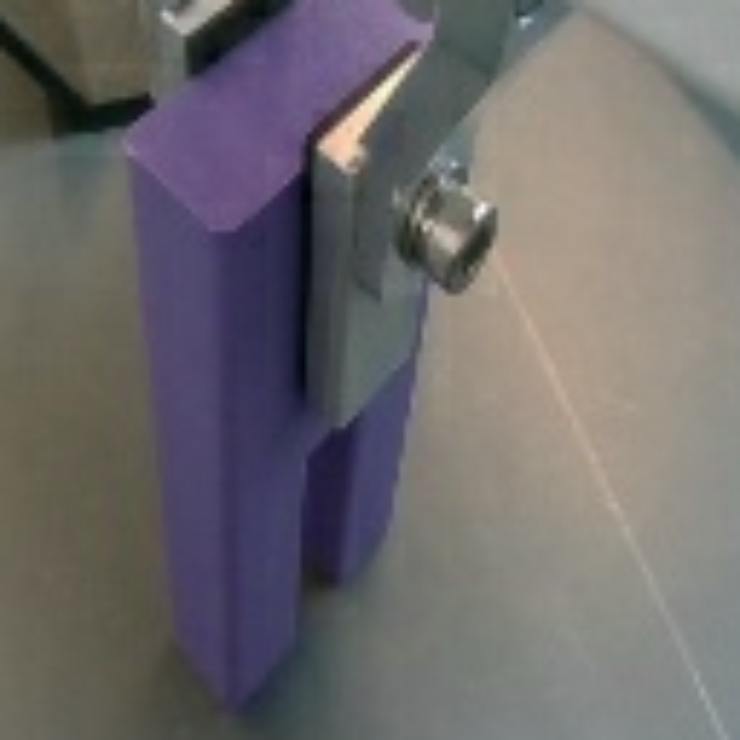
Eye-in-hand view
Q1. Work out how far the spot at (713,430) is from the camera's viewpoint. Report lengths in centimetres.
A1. 23.6 cm.

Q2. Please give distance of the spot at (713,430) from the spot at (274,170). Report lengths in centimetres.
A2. 15.1 cm.

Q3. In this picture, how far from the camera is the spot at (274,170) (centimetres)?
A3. 12.5 cm.

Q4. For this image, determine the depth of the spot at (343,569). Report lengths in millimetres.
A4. 200 mm.

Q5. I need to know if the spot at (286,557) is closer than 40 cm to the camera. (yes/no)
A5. Yes.

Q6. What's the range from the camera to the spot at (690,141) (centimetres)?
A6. 29.5 cm.

